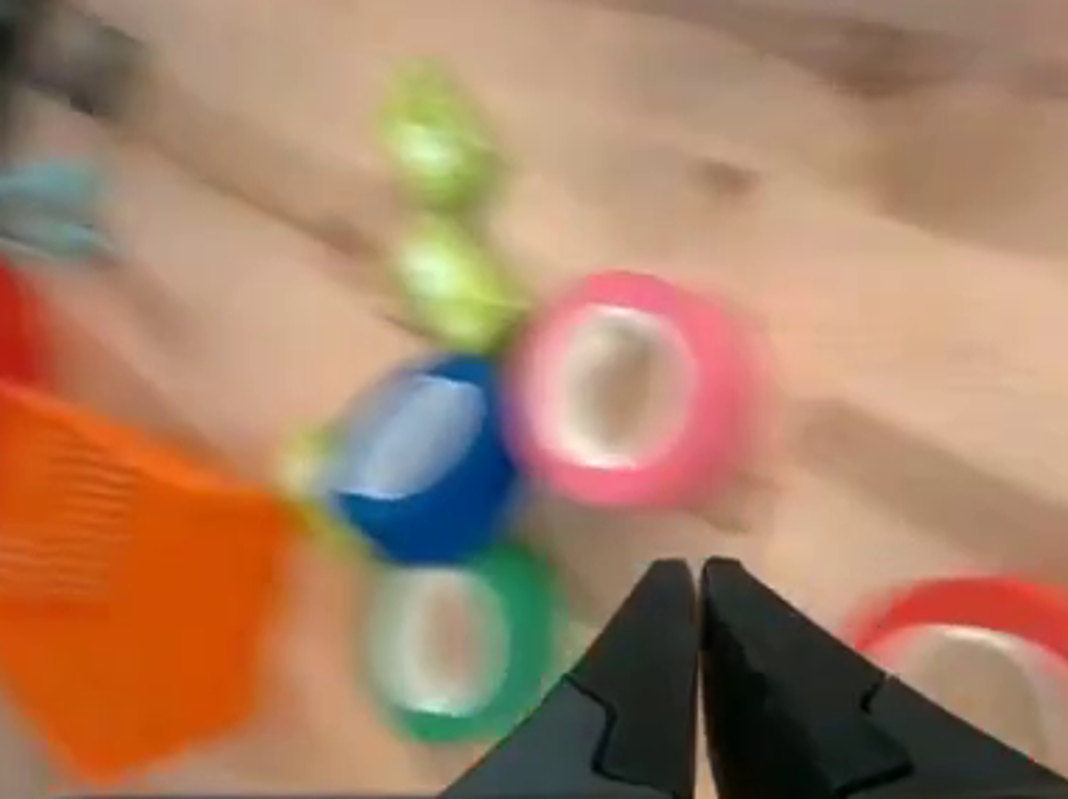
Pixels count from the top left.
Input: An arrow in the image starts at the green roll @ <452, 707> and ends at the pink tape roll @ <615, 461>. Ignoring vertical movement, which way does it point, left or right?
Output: right
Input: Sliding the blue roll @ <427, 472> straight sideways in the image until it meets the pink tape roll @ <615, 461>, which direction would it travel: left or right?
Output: right
